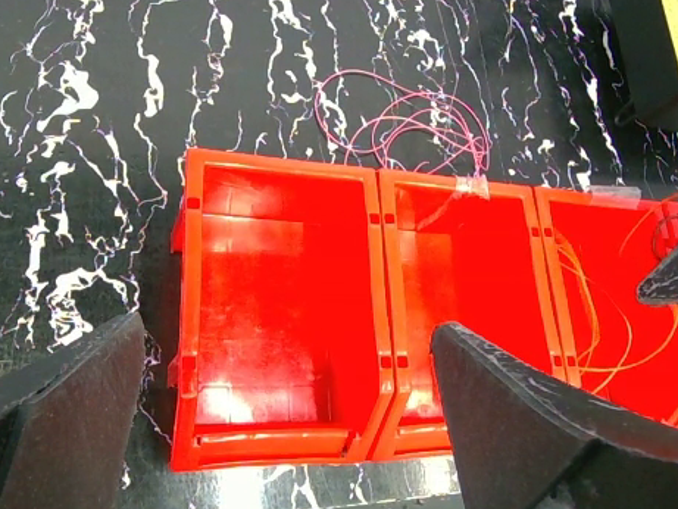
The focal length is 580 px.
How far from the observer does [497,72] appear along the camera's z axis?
55.1cm

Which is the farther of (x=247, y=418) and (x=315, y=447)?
(x=247, y=418)

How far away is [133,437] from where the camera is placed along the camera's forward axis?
34.0cm

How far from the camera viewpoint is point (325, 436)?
1.114 feet

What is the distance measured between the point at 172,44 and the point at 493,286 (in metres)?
0.303

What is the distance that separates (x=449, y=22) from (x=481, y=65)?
2.00 inches

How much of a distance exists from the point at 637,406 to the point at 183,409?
35.2 cm

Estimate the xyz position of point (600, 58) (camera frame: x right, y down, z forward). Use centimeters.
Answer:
(27.0, -20.3, 61.2)

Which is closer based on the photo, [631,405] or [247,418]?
[247,418]

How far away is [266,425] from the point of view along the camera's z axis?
1.125ft

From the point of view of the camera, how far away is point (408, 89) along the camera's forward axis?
19.85 inches

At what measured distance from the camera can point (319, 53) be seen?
481mm

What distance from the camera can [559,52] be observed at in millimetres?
591

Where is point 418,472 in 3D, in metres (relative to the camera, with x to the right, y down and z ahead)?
(0.055, 0.153, 0.402)

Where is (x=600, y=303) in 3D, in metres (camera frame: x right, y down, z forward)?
(0.218, 0.041, 0.492)

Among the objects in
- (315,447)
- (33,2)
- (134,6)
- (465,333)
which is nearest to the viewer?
(465,333)

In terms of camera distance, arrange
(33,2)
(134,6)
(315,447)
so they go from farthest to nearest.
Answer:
(134,6) > (33,2) > (315,447)

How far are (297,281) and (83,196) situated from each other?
0.158 metres

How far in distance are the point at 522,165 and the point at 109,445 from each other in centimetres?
47.6

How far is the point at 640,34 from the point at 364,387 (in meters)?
0.451

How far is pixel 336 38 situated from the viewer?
0.492 meters

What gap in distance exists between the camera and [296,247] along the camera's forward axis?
417 millimetres

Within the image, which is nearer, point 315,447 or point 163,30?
point 315,447
